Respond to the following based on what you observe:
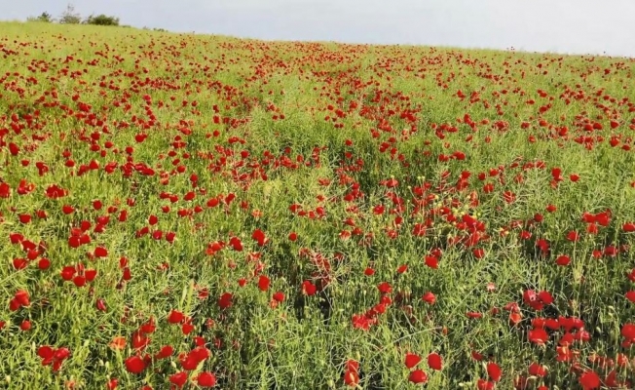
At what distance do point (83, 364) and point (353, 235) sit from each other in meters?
1.98

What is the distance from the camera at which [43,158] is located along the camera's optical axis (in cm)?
432

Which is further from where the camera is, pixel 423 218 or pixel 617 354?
pixel 423 218

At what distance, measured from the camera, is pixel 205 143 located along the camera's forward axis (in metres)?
5.55

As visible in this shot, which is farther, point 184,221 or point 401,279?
point 184,221

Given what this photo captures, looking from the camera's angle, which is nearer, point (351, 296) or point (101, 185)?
point (351, 296)

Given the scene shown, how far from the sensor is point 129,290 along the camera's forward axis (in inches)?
107

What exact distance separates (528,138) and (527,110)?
6.21ft

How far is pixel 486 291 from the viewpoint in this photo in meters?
2.92

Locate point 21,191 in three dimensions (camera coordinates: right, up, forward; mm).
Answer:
(-1938, 22, 3129)

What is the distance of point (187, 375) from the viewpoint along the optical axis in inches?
80.2

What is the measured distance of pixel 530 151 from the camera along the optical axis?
526cm

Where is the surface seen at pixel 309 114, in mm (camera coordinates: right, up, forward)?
(-111, 1075, 6387)

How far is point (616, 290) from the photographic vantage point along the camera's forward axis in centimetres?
291

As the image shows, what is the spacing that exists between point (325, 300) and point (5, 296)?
69.2 inches

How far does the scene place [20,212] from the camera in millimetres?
3439

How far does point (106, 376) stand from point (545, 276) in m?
2.61

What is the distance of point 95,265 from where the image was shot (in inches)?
110

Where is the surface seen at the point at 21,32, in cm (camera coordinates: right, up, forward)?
(-1091, 599, 1762)

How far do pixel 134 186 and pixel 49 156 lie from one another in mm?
908

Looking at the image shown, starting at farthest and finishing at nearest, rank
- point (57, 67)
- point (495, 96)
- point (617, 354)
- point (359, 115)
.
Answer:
point (57, 67)
point (495, 96)
point (359, 115)
point (617, 354)

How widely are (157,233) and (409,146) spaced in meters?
3.36

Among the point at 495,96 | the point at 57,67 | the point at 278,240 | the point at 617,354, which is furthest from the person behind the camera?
the point at 57,67
